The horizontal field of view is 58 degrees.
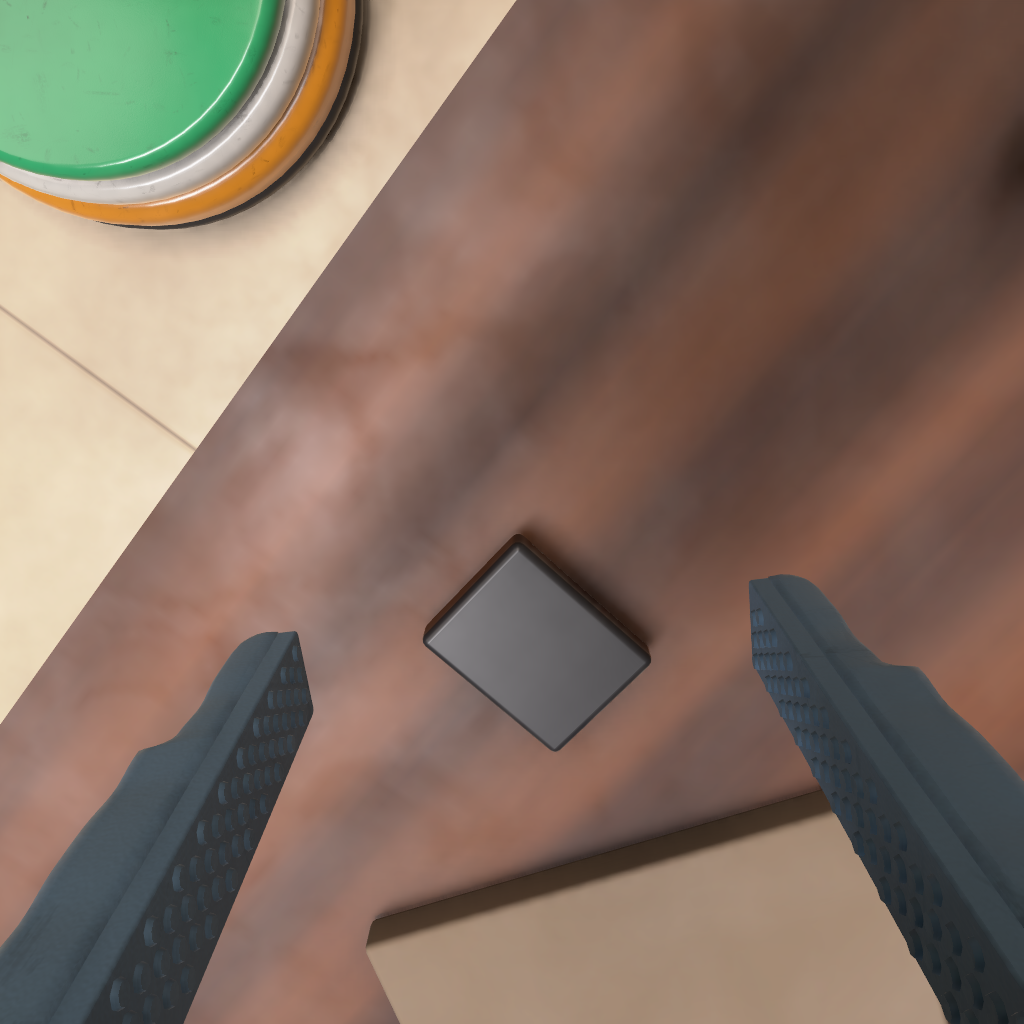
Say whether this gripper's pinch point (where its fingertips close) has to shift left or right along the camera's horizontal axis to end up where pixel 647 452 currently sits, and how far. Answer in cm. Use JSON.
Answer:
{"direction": "right", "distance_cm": 2.9}

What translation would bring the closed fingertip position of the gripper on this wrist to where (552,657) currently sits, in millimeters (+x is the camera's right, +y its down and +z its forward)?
(7, 10, 52)

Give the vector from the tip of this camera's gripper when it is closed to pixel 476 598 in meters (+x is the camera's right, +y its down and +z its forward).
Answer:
(-0.011, -0.004, 0.048)

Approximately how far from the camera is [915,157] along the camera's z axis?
0.196m

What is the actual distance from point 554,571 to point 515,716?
0.038m

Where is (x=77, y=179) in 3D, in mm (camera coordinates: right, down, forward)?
(-362, -277, 762)

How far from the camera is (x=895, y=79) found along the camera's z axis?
0.192 metres

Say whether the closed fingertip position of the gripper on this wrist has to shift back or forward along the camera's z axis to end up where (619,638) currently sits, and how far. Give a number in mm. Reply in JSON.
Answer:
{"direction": "forward", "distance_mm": 51}

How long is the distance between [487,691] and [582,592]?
33 millimetres

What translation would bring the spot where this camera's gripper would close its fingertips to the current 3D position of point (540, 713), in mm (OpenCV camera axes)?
(4, 25, 56)

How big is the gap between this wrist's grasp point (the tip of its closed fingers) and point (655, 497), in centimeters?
6.6

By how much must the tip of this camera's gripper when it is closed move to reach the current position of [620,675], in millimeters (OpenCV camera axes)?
(23, 15, 53)

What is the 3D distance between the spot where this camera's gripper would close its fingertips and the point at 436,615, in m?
0.061

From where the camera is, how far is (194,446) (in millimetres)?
1015

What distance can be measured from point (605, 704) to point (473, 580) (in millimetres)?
44

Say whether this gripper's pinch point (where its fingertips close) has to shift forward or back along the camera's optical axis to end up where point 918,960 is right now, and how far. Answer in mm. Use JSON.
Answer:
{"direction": "back", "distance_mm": 68}

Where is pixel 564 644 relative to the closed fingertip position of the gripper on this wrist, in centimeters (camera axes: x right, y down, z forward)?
(1.0, 0.7, 5.1)

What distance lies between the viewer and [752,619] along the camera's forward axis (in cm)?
15.9

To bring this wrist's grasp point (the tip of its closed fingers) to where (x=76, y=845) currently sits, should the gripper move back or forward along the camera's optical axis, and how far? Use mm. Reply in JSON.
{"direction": "back", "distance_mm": 58}

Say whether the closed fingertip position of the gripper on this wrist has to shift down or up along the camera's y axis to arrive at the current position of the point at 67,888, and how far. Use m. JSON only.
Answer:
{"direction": "down", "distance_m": 0.017}
